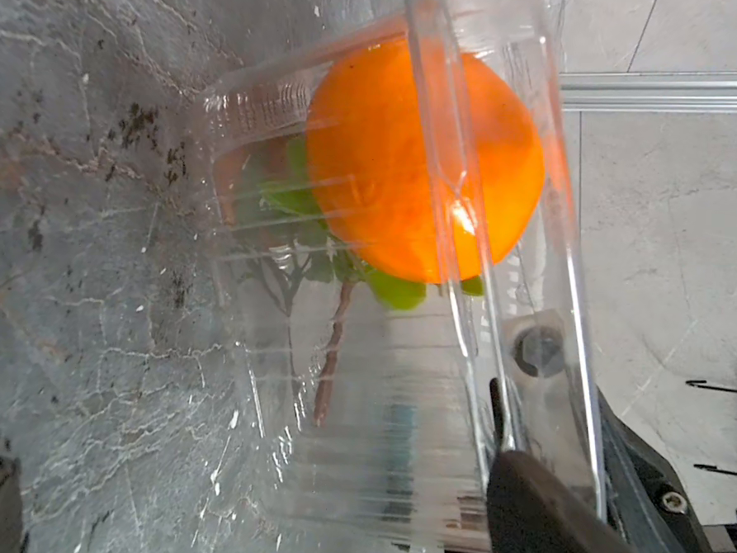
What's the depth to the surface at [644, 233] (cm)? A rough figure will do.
73 centimeters.

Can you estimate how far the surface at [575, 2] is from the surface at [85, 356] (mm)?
653 millimeters.

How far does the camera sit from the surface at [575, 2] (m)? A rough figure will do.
0.62 meters.

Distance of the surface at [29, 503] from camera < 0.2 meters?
Yes.

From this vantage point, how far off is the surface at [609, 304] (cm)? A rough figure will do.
72 centimeters.

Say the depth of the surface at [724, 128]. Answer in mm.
736 millimeters.

